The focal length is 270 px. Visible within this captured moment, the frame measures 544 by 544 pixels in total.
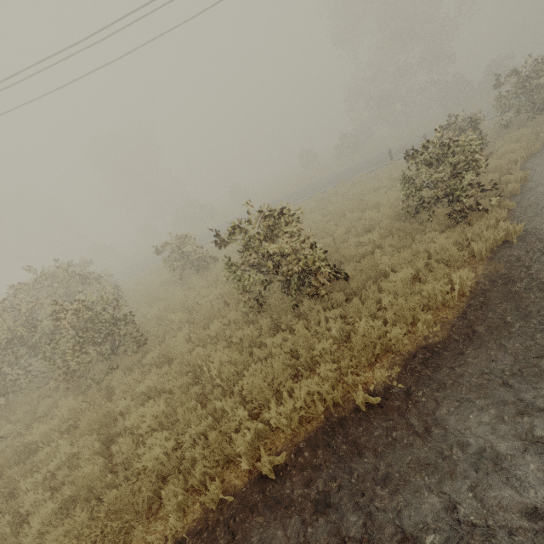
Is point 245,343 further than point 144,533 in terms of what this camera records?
Yes

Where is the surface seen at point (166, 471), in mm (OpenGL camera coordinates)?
(-1695, -3192, -4355)

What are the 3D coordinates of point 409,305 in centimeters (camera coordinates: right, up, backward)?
(264, -65, -524)

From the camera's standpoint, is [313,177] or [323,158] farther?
[323,158]

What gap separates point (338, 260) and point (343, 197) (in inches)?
340

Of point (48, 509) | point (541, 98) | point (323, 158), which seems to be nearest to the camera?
point (48, 509)

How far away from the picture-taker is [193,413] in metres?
4.95

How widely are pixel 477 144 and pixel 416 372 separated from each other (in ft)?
20.3

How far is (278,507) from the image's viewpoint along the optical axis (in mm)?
3473

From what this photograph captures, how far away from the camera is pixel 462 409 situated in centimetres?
362

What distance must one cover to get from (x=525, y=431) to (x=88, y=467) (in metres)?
6.46

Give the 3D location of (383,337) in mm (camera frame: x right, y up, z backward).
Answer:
(2058, -1213, -5008)

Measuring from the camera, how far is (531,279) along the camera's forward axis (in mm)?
5086

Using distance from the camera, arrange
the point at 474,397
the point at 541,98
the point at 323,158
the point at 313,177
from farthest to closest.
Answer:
the point at 323,158 → the point at 313,177 → the point at 541,98 → the point at 474,397

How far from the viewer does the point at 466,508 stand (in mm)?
2807

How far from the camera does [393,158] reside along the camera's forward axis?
18969 mm

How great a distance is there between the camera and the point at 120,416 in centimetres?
611

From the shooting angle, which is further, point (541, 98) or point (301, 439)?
point (541, 98)

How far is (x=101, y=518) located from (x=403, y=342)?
5.20 meters

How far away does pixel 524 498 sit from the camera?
8.89ft
